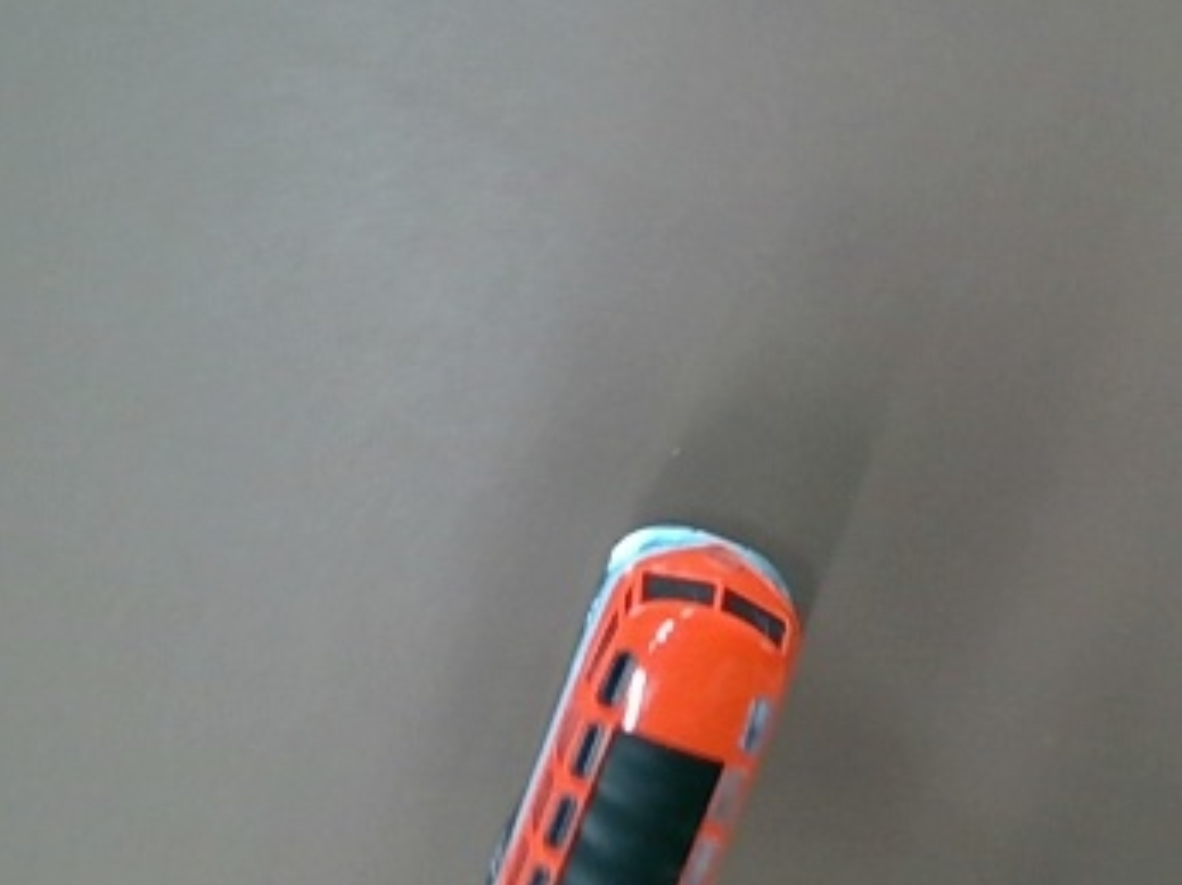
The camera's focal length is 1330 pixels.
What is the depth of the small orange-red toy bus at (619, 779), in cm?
31.8
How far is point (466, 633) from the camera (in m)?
0.35
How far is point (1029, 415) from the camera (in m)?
0.36
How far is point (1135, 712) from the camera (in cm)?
37.2
